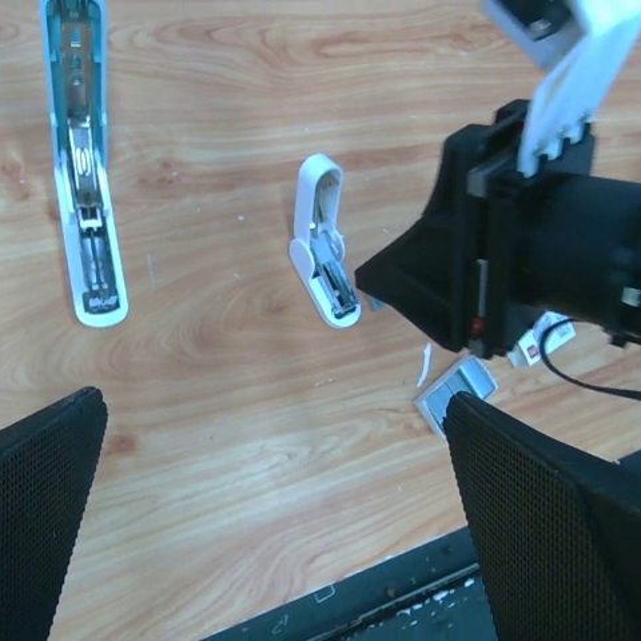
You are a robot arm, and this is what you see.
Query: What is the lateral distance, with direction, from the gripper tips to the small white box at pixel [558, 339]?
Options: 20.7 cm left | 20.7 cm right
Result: 20.7 cm right
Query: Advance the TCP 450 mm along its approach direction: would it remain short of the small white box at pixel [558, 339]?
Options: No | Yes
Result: No
